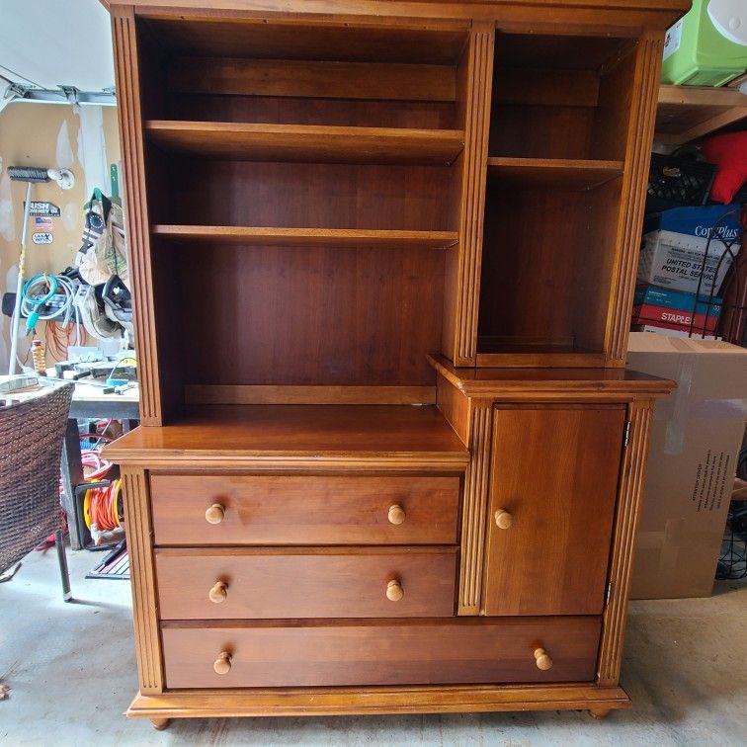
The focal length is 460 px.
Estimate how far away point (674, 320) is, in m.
1.975
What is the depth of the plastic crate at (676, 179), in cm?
188.3
